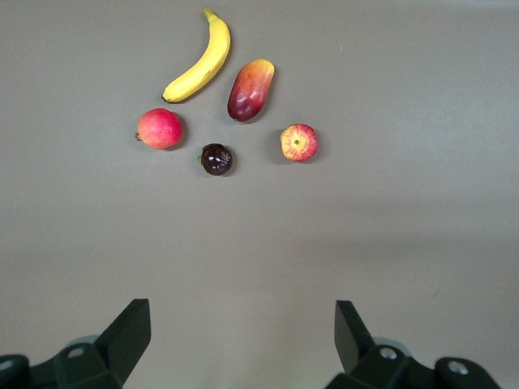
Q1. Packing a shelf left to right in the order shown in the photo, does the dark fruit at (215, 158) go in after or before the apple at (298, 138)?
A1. Before.

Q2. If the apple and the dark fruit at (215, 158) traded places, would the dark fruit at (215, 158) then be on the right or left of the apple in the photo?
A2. Right.

